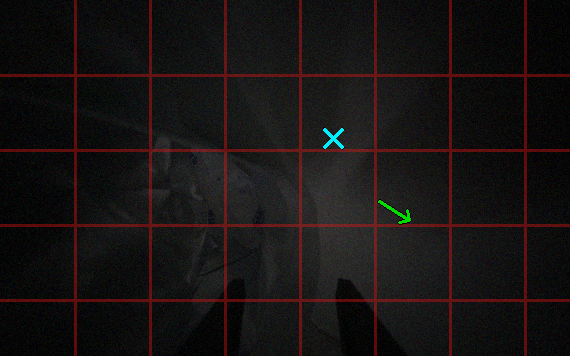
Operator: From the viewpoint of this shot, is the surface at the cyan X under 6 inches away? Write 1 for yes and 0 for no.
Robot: 1
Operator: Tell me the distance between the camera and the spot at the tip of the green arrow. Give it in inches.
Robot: 4.1 inches
